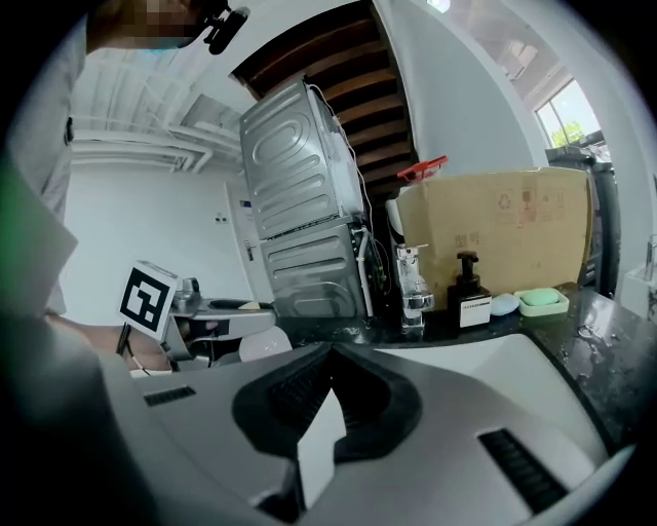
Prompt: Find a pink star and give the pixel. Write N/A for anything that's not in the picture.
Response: N/A

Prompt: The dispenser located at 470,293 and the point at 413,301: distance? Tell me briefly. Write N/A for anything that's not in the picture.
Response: ~148 millimetres

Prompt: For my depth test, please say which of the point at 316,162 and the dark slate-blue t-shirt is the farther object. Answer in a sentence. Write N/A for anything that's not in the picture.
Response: N/A

